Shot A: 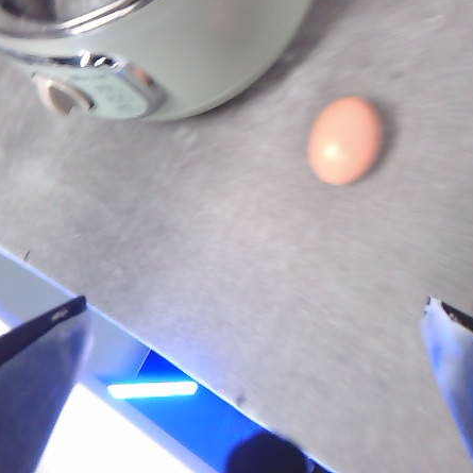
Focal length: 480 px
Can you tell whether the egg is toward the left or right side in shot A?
Right.
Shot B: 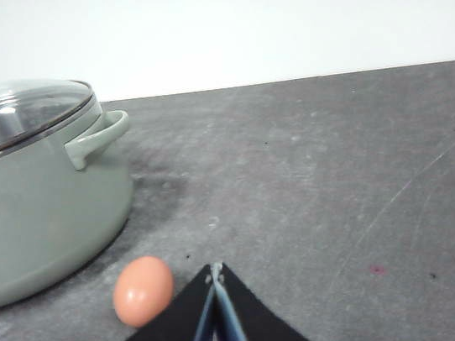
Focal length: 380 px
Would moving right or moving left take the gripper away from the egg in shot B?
Right.
